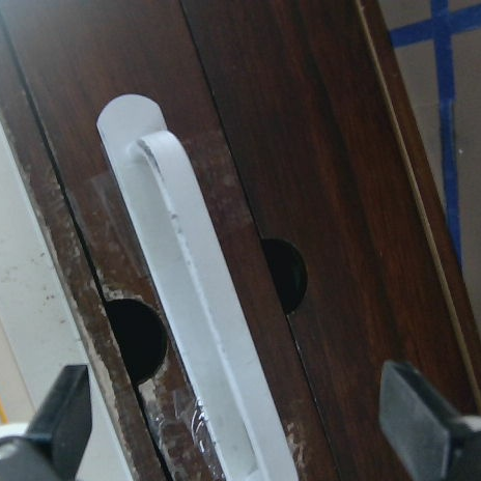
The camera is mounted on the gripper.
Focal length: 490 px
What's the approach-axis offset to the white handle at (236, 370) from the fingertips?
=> Approximately 2.6 cm.
